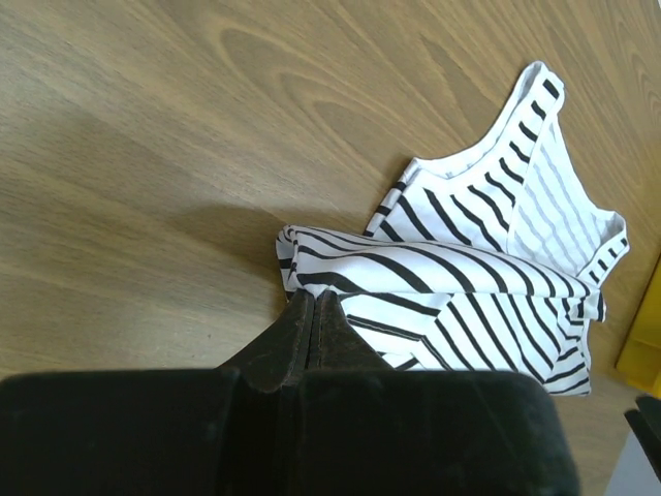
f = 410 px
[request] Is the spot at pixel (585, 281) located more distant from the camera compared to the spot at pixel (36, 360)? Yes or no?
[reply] yes
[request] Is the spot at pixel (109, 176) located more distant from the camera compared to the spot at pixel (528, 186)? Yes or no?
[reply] no
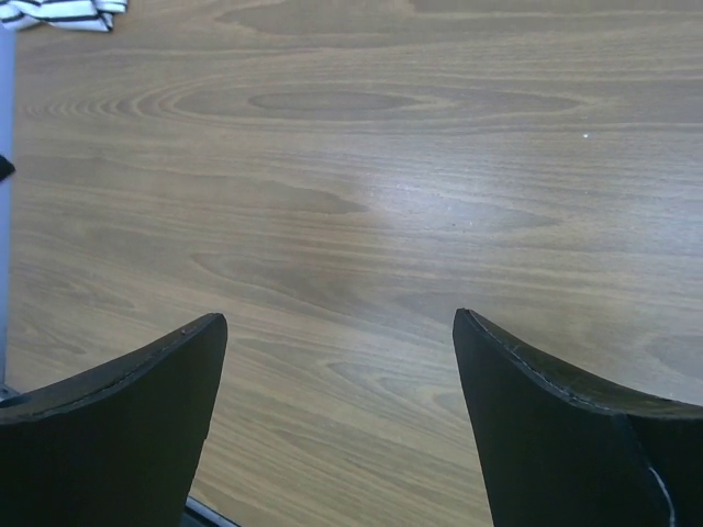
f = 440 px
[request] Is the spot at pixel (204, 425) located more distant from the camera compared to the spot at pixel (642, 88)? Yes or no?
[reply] no
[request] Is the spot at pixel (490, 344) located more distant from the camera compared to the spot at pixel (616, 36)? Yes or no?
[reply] no
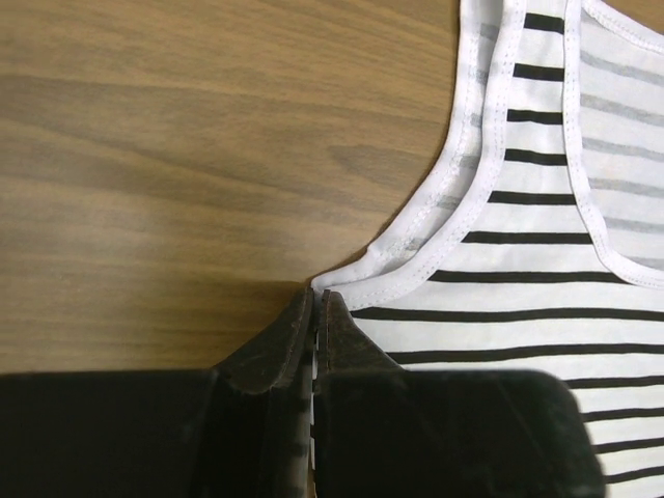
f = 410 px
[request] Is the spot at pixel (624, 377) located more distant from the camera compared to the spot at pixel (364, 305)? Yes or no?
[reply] yes
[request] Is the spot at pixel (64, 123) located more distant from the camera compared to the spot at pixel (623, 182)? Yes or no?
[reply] no
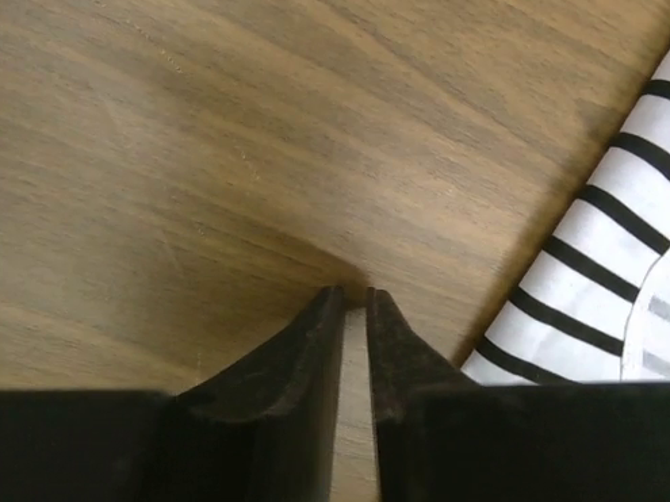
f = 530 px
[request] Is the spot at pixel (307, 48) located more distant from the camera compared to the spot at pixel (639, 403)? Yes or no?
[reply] yes
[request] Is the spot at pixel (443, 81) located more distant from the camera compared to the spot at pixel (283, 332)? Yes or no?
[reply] yes
